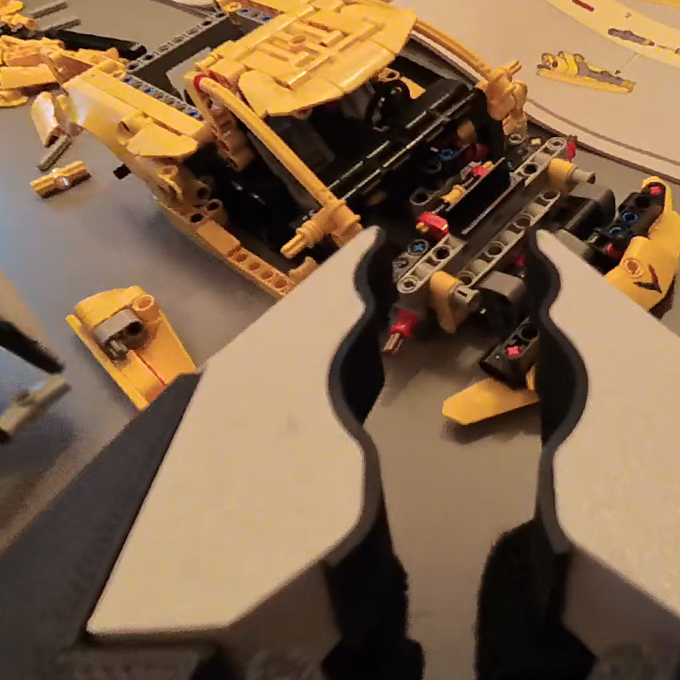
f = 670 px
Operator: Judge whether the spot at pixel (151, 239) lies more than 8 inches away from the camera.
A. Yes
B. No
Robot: A
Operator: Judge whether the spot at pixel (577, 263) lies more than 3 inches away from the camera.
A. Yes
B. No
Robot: A
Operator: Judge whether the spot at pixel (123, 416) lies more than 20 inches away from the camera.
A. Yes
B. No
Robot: B
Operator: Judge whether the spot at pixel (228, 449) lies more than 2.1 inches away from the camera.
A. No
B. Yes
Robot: B
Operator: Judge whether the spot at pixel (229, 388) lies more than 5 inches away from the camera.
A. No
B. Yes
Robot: A
